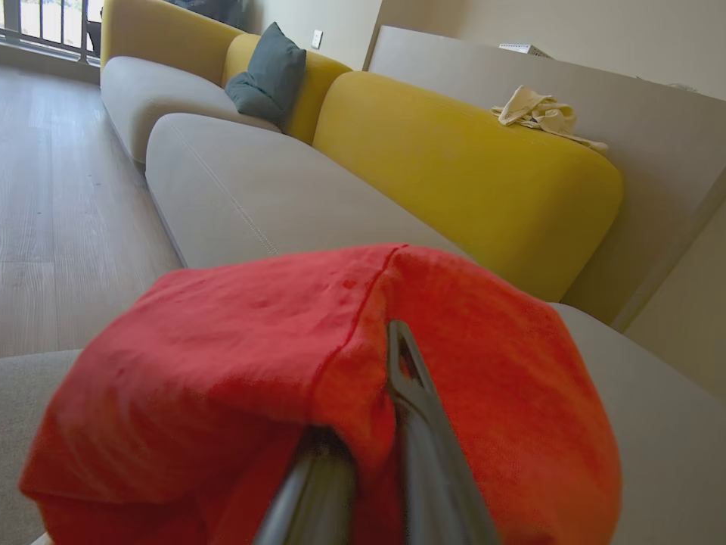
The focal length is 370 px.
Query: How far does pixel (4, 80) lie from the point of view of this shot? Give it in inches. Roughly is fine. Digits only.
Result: 81
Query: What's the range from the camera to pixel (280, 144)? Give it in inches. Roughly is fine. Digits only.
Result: 46
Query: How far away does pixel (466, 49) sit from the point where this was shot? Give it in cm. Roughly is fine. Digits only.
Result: 124
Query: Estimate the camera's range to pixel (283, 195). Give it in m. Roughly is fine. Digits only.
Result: 0.79
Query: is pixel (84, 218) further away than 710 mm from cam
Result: Yes.
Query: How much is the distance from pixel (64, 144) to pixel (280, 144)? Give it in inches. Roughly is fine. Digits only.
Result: 42
